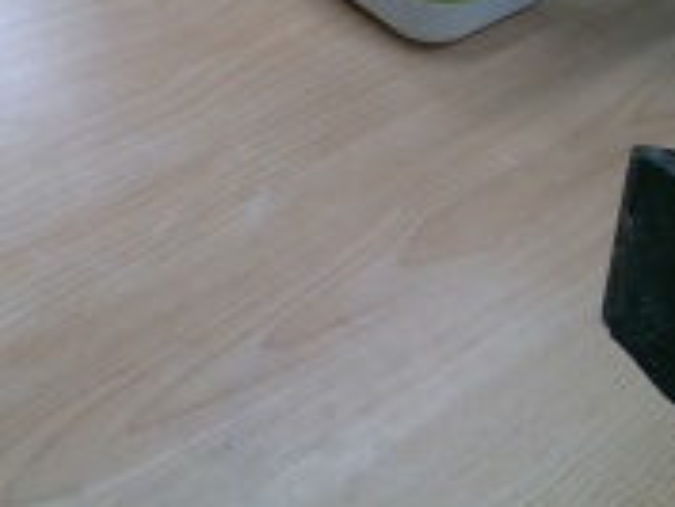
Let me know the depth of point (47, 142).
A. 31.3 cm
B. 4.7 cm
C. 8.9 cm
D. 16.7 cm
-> A. 31.3 cm
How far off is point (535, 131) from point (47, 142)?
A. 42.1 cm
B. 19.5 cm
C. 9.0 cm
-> B. 19.5 cm
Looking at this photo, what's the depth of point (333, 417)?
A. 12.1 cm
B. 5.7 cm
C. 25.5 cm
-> C. 25.5 cm
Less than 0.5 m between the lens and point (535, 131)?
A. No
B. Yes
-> B. Yes
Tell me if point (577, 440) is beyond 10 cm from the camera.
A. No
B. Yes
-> B. Yes
